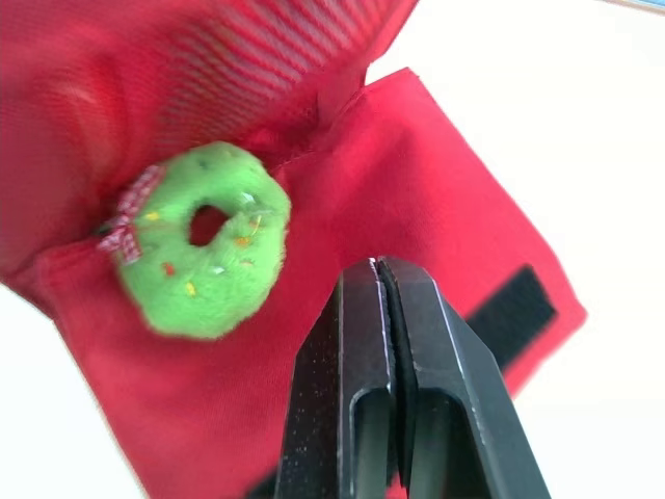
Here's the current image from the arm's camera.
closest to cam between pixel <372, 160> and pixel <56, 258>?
pixel <56, 258>

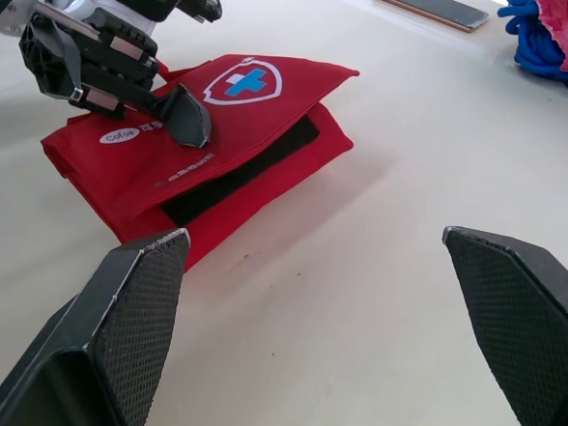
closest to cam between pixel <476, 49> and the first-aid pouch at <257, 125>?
the first-aid pouch at <257, 125>

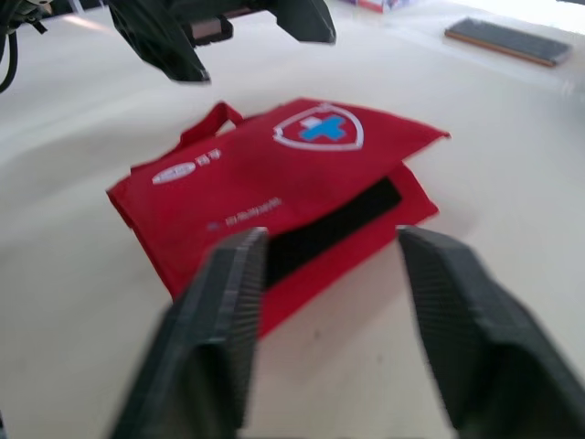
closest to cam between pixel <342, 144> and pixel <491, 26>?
pixel <342, 144>

